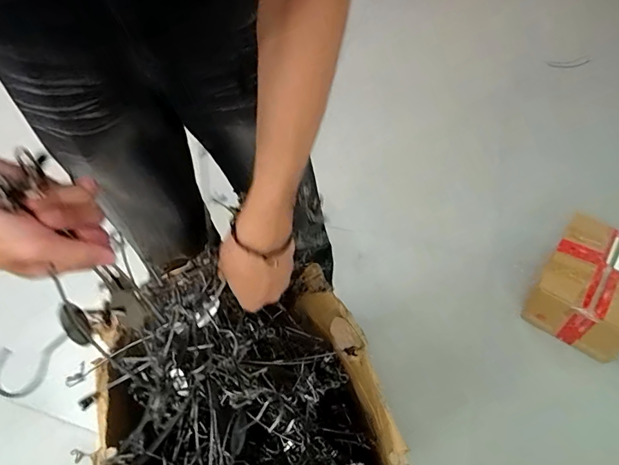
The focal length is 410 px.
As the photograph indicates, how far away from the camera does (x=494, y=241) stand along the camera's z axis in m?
1.258

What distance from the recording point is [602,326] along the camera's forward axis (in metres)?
0.972

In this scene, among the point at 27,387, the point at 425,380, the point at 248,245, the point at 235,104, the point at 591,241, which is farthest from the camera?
the point at 425,380

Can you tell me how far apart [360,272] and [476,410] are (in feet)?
1.747

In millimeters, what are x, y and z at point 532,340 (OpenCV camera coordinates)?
(625, 303, 1113)

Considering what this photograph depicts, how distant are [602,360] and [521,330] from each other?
19.9 centimetres

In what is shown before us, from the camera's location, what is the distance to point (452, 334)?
3.926 feet

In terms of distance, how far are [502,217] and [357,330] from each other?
0.902 metres

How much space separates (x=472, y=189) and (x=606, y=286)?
54.4 cm

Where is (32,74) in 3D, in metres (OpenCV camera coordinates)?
(-0.307, -0.176, 0.484)

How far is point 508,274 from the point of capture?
46.26 inches

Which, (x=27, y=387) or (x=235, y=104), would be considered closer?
(x=27, y=387)

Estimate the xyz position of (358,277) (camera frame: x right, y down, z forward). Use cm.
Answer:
(16.5, 14.7, 135.4)

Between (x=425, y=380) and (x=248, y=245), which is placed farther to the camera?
(x=425, y=380)

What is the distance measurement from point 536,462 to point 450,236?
682 mm

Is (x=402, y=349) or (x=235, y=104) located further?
(x=402, y=349)

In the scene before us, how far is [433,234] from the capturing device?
143.3 cm

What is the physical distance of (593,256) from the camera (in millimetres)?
998

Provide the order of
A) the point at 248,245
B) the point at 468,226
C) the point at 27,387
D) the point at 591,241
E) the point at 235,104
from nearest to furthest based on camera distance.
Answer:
the point at 27,387, the point at 248,245, the point at 235,104, the point at 591,241, the point at 468,226

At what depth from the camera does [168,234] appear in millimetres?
703

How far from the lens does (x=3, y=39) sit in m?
0.464

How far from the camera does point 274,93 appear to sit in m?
0.360

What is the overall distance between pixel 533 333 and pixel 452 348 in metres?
0.226
